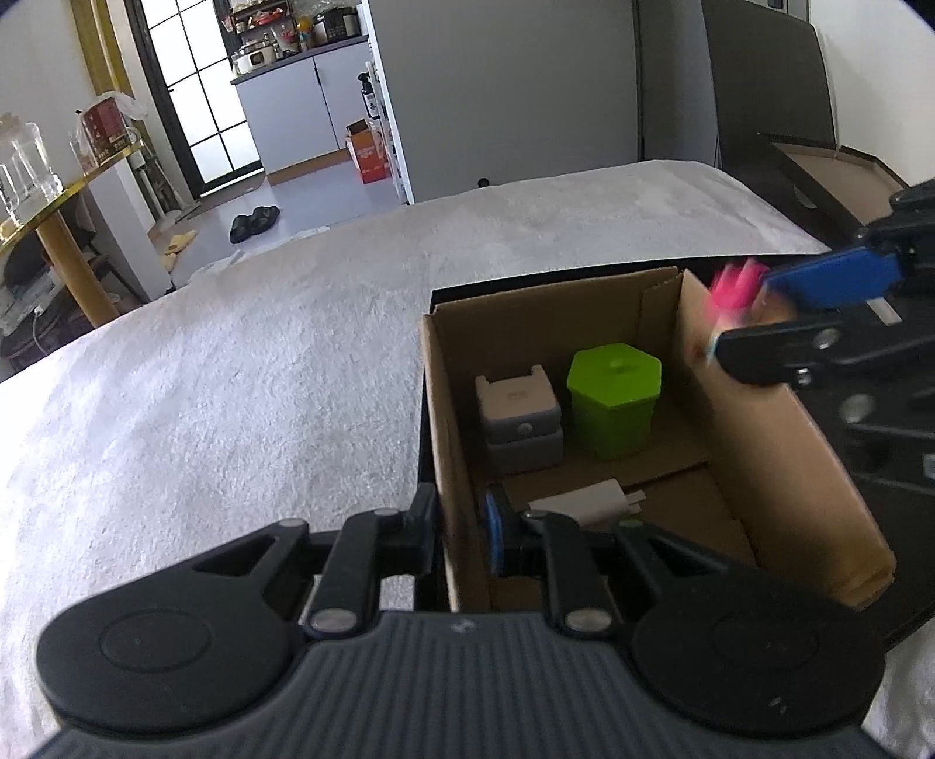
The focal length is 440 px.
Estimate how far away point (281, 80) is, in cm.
177.5
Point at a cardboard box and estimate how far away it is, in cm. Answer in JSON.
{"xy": [368, 159], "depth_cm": 176.7}
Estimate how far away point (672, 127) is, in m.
1.15
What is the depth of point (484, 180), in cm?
139.7
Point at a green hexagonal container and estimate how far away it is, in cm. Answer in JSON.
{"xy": [615, 380], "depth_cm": 21.2}
